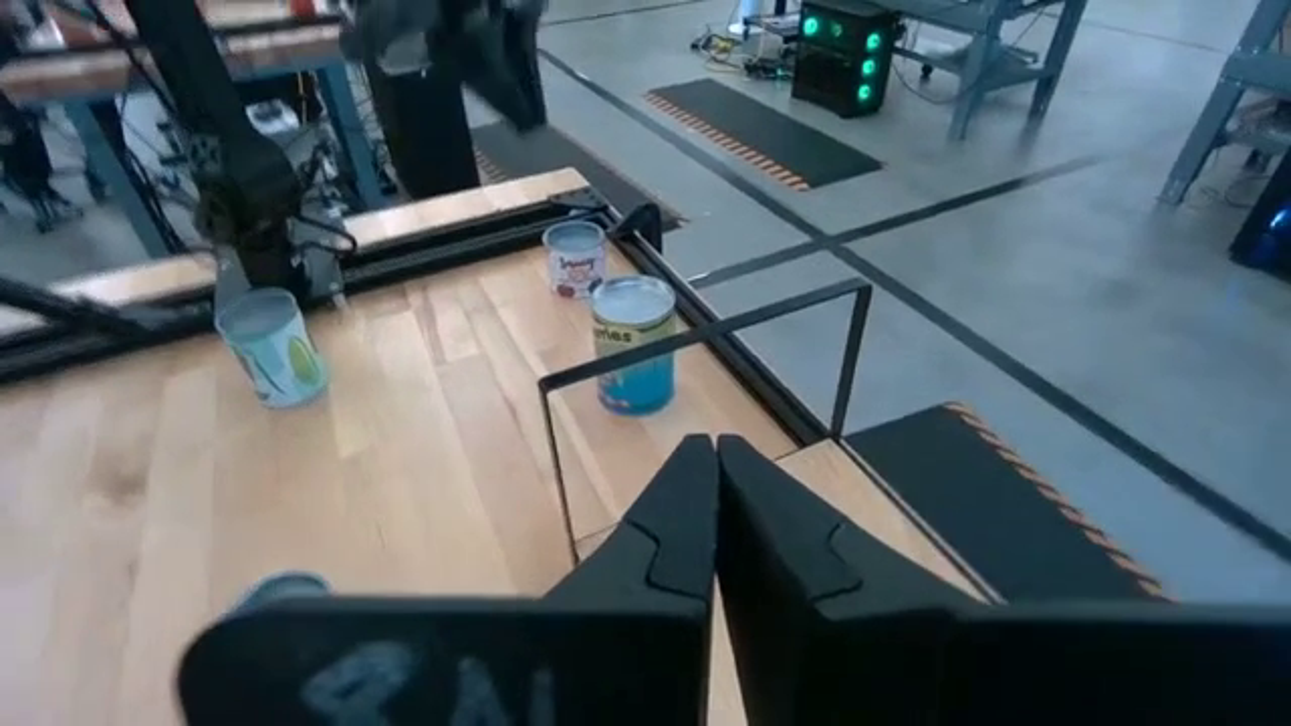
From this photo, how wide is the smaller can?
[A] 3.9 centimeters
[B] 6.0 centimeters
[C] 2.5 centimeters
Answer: B
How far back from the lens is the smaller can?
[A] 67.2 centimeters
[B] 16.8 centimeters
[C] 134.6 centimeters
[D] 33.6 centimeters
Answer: A
